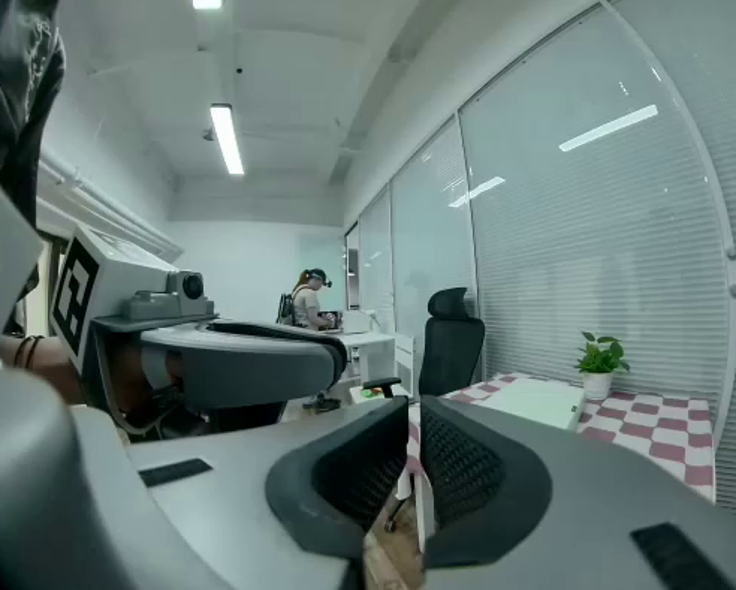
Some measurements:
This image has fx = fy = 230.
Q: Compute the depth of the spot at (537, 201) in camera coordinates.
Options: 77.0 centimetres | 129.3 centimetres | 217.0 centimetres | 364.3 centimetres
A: 77.0 centimetres
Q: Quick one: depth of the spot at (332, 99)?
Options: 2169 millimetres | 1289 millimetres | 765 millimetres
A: 2169 millimetres
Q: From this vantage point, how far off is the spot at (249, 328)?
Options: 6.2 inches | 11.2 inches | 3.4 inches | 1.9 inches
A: 6.2 inches
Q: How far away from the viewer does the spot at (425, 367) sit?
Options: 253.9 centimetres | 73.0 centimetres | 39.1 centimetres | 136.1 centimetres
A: 136.1 centimetres
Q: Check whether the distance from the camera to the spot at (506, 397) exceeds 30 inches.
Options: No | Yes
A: No
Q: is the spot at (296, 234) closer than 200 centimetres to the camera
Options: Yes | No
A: No
